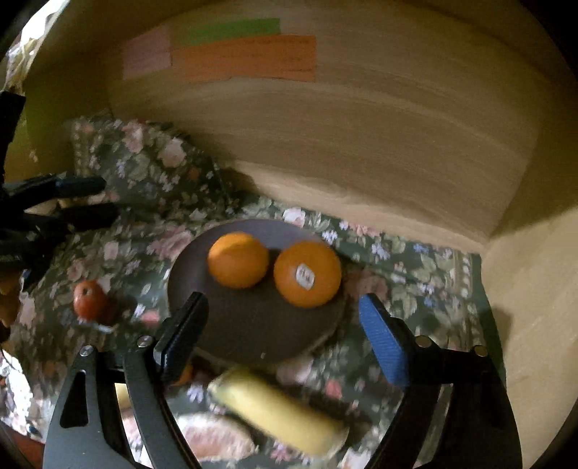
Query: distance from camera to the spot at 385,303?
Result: roughly 23.2cm
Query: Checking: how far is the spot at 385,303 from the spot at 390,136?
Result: roughly 20.1cm
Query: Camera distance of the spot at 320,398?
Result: roughly 15.9cm
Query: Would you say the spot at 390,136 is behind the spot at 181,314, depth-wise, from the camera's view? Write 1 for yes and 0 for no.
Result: 1
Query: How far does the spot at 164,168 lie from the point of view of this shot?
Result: roughly 28.2cm
